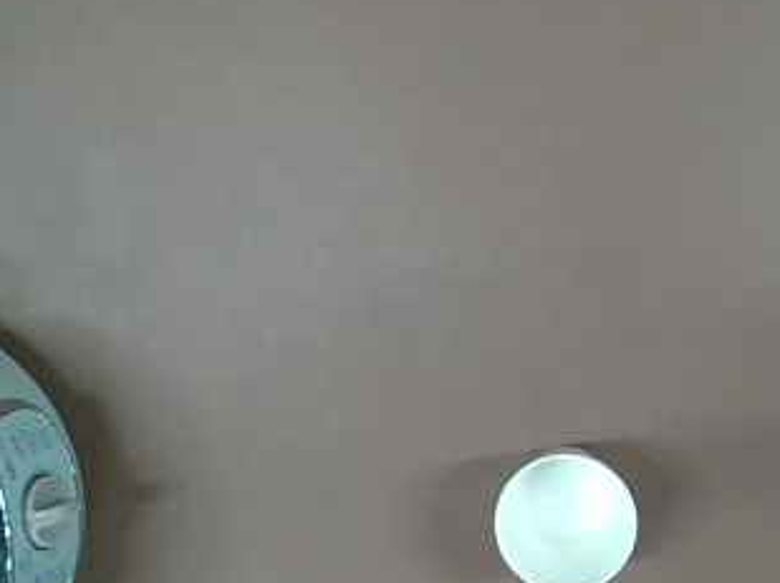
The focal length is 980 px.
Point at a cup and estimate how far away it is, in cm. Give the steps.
Pixel: (566, 516)
Endpoints: (515, 473), (615, 573)
Size in the image = √((615 - 515)² + (573 - 473)²) = 141 px
True size ≈ 8.3 cm
Depth = focal length · true size / size in the image = 980 · 8.3 / 141 = 57.7 cm
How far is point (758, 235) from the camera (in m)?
0.604
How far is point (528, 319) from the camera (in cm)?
60.7
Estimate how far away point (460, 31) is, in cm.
59.6
